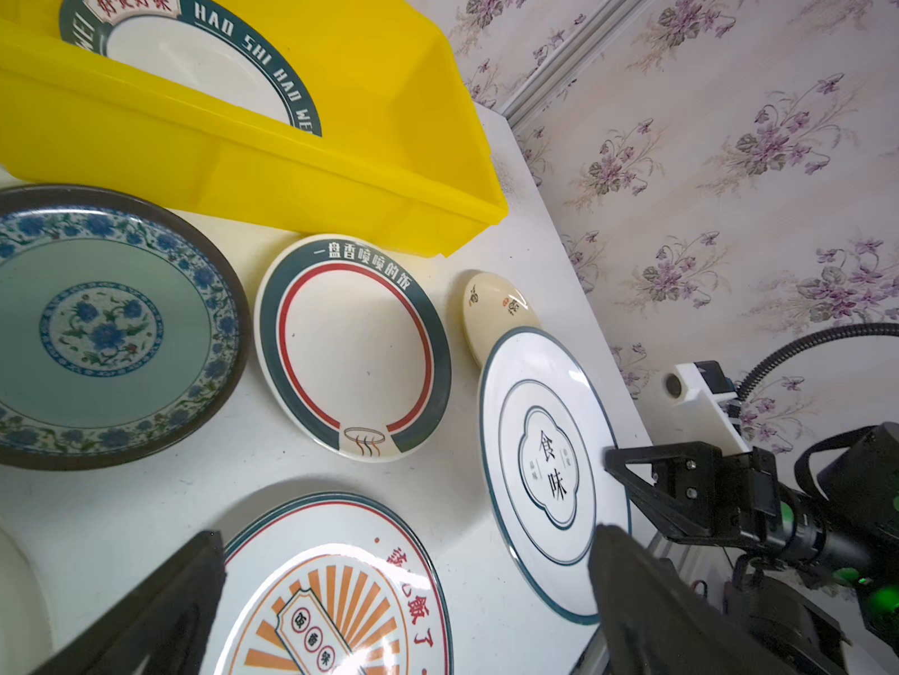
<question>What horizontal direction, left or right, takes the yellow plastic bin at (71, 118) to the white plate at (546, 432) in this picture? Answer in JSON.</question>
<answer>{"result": "right"}</answer>
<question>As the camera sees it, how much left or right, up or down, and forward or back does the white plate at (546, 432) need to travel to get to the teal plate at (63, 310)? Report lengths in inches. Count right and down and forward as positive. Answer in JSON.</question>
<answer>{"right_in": -11.3, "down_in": -3.1, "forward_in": -3.0}</answer>
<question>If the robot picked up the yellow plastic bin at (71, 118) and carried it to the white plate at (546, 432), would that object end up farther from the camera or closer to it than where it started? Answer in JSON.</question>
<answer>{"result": "farther"}</answer>
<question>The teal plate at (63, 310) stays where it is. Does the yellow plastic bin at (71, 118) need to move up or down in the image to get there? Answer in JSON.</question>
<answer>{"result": "down"}</answer>
